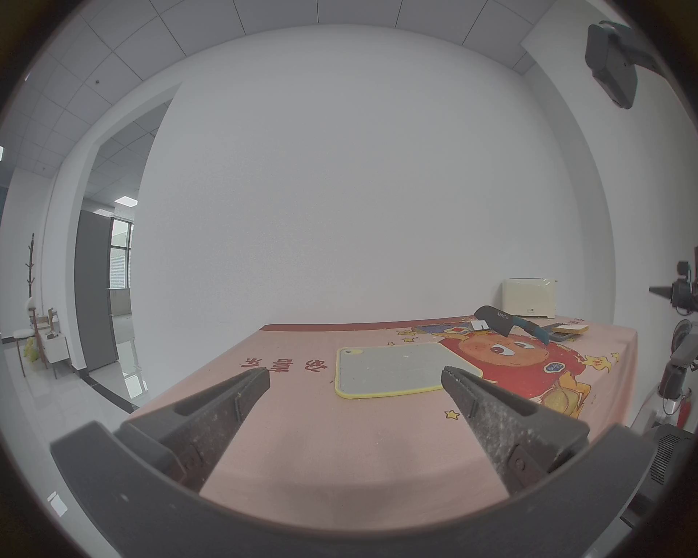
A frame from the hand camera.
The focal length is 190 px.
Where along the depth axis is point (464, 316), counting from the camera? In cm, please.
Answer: The camera is 72.3 cm from point (464, 316).
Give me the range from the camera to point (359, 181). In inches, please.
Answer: The camera is 27.9 in from point (359, 181).
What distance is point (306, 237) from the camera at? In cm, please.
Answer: It's about 70.3 cm away.
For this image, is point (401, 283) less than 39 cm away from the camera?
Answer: No
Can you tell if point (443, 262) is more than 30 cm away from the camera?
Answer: Yes
